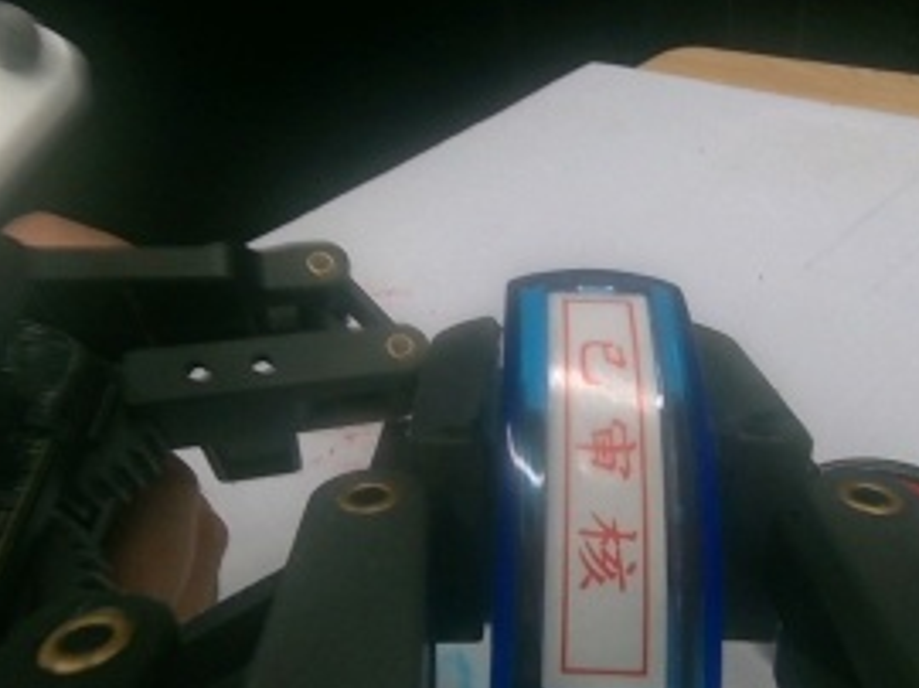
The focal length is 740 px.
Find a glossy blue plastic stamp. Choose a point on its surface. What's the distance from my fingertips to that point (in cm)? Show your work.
Where the fingertips would meet: pixel (574, 403), depth ≈ 11.2 cm
Glossy blue plastic stamp: pixel (604, 614), depth ≈ 7.4 cm
Forward = object depth - fingertip depth = 7.4 - 11.2 = -3.8 cm
Right of the fingertips ≈ 0.0 cm
Down from the fingertips ≈ 1.9 cm
Total distance = √(forward² + right² + down²) = √((-3.8)² + 0.0² + 1.9²) = 4.2 cm
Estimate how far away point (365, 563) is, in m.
0.064
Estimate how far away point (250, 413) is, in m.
0.128
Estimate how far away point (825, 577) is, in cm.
6.5
